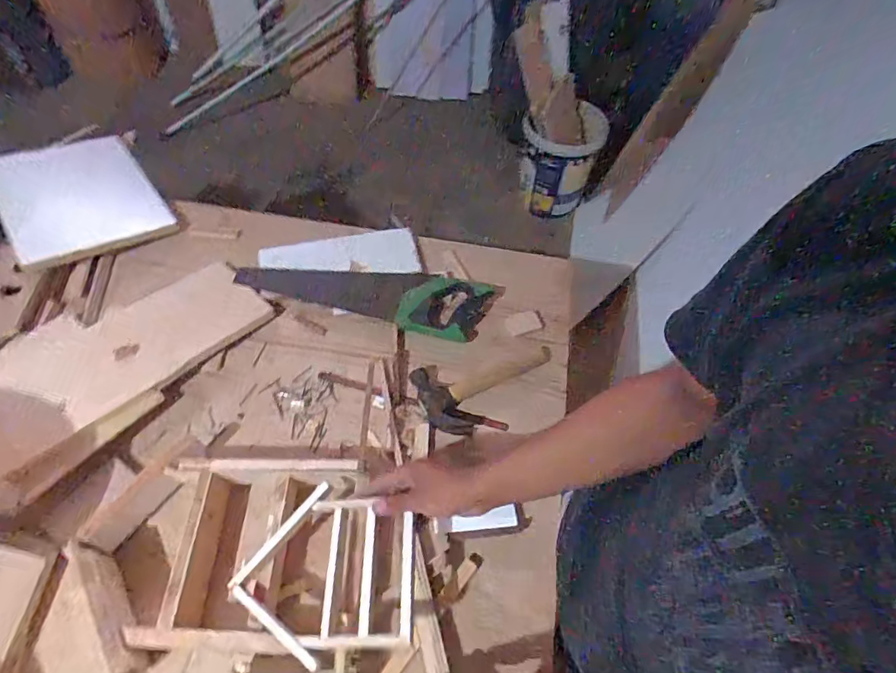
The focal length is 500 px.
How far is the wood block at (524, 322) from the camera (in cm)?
86.2
